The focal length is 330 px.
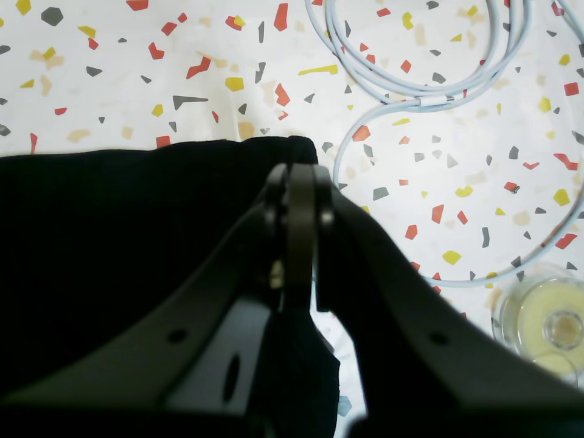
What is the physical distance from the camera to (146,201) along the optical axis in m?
0.228

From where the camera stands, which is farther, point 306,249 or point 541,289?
point 541,289

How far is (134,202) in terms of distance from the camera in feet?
0.747

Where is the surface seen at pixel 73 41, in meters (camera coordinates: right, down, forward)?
(-0.151, -0.123, 0.236)

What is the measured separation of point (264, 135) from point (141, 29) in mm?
114

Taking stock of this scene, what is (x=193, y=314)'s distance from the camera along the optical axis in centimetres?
6.4

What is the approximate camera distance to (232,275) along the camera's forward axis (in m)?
0.074

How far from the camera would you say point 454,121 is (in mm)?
243

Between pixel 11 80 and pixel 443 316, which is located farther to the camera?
pixel 11 80

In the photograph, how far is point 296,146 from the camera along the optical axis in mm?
231

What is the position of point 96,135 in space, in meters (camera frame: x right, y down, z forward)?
(-0.133, -0.057, 0.233)

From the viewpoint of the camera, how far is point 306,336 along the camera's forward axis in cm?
21.7

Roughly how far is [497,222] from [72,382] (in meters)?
0.265

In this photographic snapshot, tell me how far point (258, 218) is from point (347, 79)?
0.188 m

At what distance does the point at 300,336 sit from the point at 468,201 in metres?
0.155

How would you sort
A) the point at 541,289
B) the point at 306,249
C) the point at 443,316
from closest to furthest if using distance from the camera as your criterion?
the point at 443,316
the point at 306,249
the point at 541,289

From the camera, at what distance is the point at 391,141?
0.789ft

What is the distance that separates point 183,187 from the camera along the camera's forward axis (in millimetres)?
228

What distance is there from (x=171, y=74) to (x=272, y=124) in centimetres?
7.8

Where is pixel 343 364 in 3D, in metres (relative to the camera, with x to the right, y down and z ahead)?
(0.036, 0.100, 0.228)

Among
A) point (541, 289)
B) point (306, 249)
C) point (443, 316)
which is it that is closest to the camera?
point (443, 316)

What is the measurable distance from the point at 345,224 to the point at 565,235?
242 mm

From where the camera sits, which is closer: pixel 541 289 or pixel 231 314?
pixel 231 314
